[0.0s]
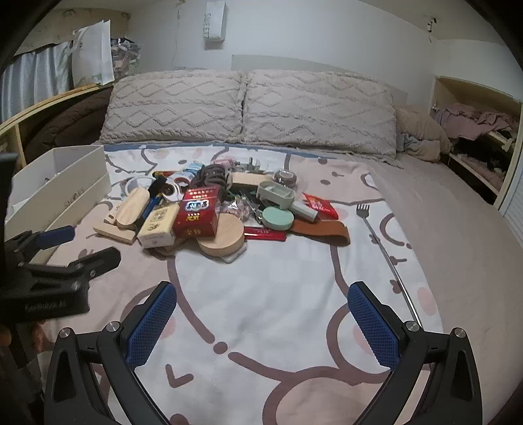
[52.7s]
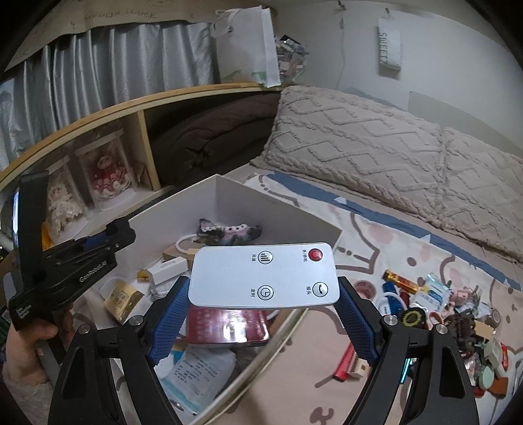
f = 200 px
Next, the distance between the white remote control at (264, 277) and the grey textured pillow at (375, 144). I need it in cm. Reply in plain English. Straight-line distance, the white remote control at (264, 277) to the grey textured pillow at (375, 144): 63.1 cm.
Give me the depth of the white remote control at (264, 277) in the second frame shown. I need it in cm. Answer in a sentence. The distance between the lens and the white remote control at (264, 277) in the second frame shown is 10.8 cm.
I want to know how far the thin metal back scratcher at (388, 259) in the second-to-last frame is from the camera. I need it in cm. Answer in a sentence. The thin metal back scratcher at (388, 259) in the second-to-last frame sits 25.6 cm from the camera.
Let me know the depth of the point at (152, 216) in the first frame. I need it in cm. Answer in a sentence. The z-distance from the camera to the point at (152, 216) in the first frame is 26.2 cm.
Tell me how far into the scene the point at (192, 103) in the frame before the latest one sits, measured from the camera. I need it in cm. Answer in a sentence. The depth of the point at (192, 103) in the frame before the latest one is 65.1 cm.
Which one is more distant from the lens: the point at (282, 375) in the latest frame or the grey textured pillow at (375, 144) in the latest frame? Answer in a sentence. Seen from the camera, of the point at (282, 375) in the latest frame and the grey textured pillow at (375, 144) in the latest frame the further one is the grey textured pillow at (375, 144) in the latest frame.
